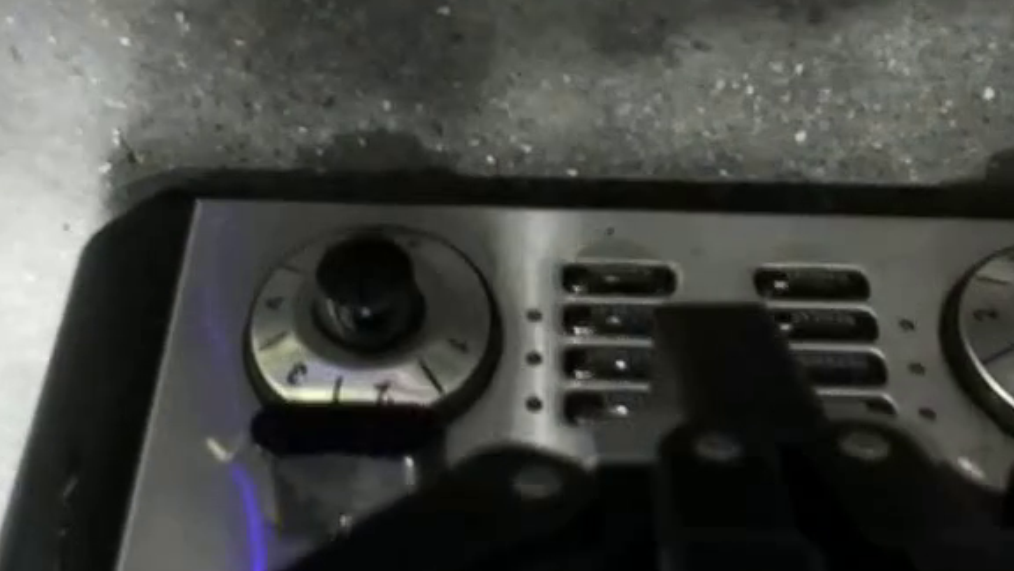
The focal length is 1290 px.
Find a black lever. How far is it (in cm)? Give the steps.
Pixel: (349, 432)
Opposite edges: (252, 429), (442, 434)
Span in pixels = sqrt((442 - 252)^2 + (434 - 429)^2) = 190 px
Real span: about 3.5 cm
Depth = focal length * real span / span in pixels = 1290 * 3.5 / 190 = 23.8 cm
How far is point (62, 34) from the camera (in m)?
0.262
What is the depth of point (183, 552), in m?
0.223
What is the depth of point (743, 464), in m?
0.125
